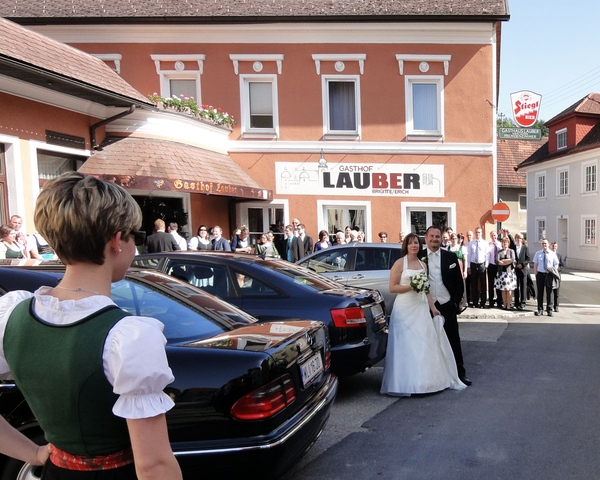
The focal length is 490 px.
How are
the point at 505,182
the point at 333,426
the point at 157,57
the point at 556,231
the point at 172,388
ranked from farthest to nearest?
the point at 505,182 > the point at 556,231 > the point at 157,57 > the point at 333,426 > the point at 172,388

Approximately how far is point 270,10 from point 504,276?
34.8 ft

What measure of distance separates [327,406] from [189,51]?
1434cm

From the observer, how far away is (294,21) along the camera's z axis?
15117 millimetres

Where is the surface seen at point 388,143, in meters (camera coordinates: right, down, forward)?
(2.80, -3.05, 15.52)

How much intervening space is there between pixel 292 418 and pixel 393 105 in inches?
547

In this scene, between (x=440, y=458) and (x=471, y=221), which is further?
(x=471, y=221)

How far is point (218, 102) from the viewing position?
15.5 m

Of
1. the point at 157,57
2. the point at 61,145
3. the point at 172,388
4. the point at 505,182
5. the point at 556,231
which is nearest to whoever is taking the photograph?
the point at 172,388

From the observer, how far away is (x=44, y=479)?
4.75ft

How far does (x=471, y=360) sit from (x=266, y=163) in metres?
10.0

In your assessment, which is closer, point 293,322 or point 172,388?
point 172,388

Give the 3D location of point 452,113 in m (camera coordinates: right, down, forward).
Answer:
(4.83, -4.01, 15.48)

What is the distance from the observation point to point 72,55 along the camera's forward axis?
11.8 meters

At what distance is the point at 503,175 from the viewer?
3894 centimetres

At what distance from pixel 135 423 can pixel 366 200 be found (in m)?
14.8

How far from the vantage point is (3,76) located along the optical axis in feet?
30.4

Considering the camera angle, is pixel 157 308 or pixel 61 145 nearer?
pixel 157 308

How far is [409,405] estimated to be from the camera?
539 cm

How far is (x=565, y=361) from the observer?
7.23 metres

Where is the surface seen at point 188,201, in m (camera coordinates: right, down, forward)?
(-3.25, -1.13, 14.28)

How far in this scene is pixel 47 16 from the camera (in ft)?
49.3

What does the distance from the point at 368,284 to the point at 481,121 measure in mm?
8780
